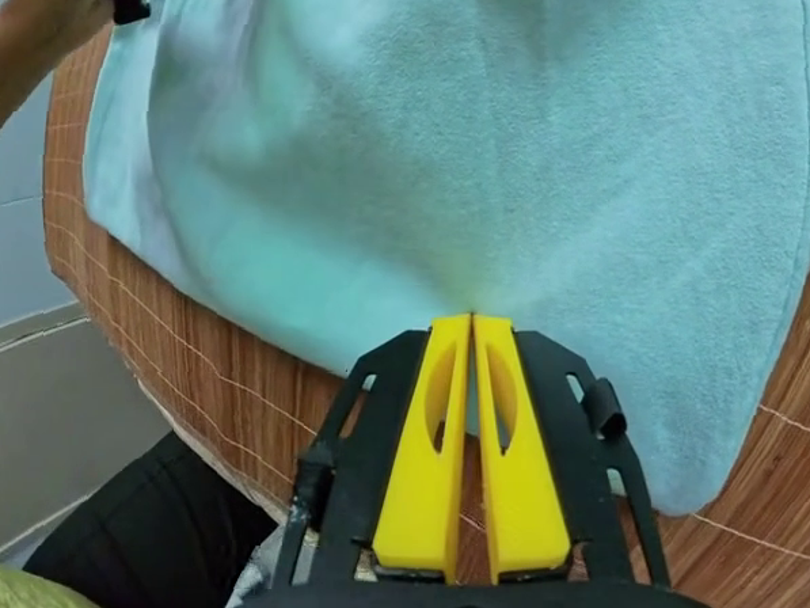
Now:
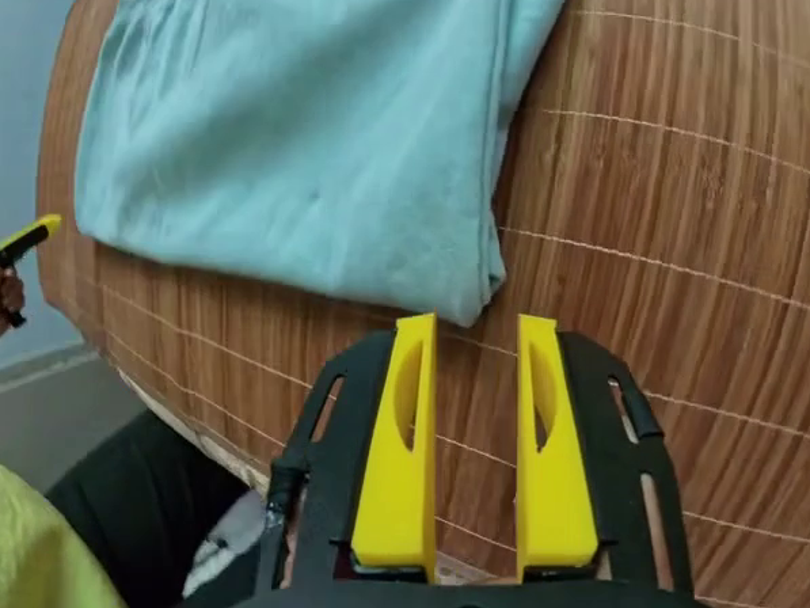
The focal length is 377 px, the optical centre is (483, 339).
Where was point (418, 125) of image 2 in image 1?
[702, 270]
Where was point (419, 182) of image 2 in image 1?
[692, 358]
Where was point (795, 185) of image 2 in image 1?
out of view
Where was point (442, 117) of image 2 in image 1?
[746, 277]
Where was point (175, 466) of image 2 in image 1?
[213, 506]
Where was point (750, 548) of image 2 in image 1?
out of view
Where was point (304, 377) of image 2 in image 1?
hidden
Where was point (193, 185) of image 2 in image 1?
[261, 219]
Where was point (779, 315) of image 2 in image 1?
out of view
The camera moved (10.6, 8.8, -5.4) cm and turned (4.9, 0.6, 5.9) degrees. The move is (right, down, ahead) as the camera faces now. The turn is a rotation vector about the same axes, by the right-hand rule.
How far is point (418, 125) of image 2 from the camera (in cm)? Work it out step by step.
Same point in image 1: (702, 270)
Lens distortion: too large to triangulate
Depth ≈ 17.4 cm
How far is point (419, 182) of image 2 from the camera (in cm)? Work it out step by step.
Same point in image 1: (692, 358)
Lens distortion: too large to triangulate
Depth ≈ 17.7 cm
